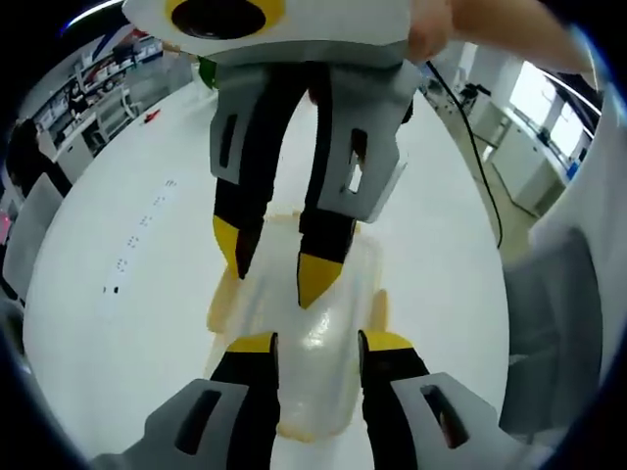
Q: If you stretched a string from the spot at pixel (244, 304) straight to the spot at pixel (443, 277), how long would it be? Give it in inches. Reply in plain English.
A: 9.9 inches
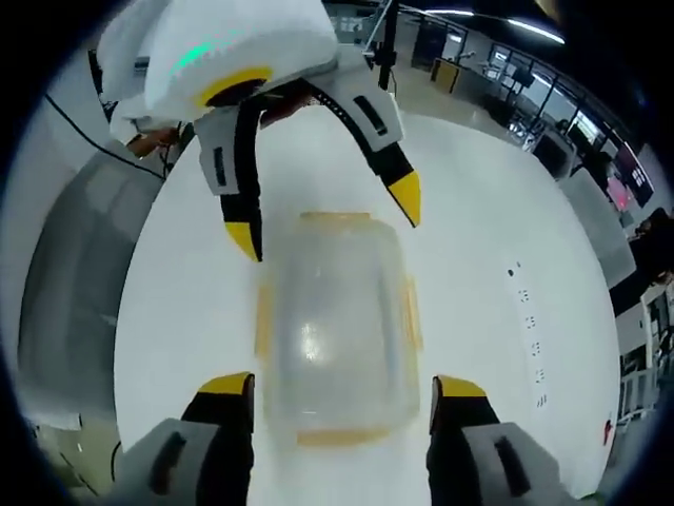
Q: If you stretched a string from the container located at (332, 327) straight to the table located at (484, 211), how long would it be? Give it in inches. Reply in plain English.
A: 12.9 inches
